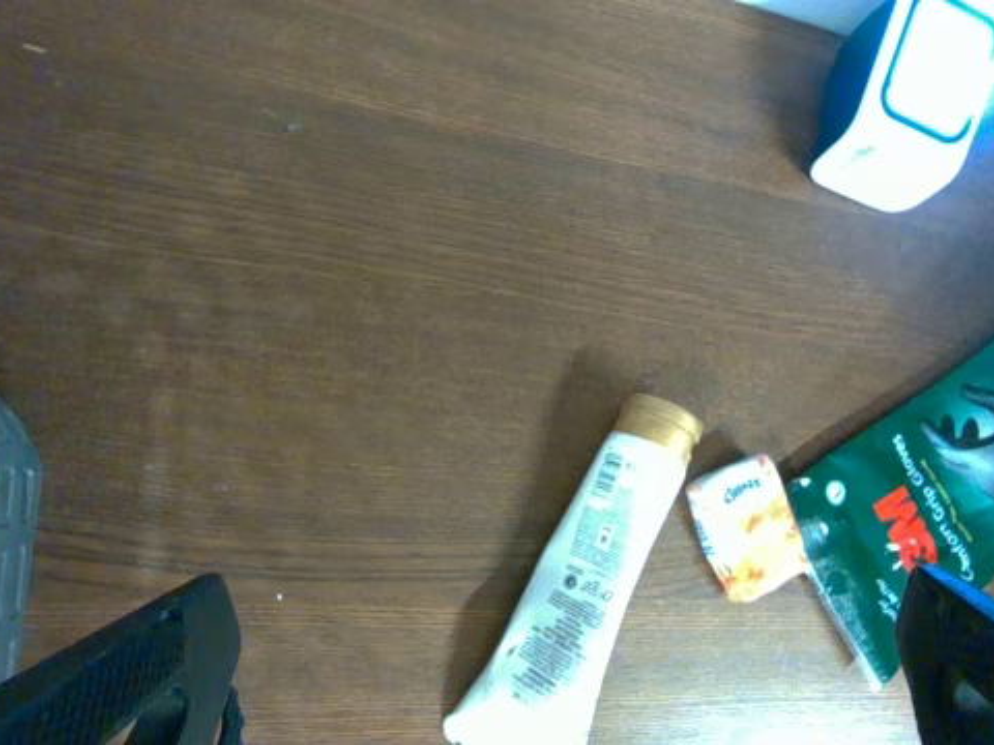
To slip past the tan cap near (655, 421) without contact, should the gripper travel along the right or left part of the frame?
=> left
If the tan cap near (655, 421) were moved to the opposite side of the gripper, would it then be to the left of the gripper from the camera's view?
=> yes
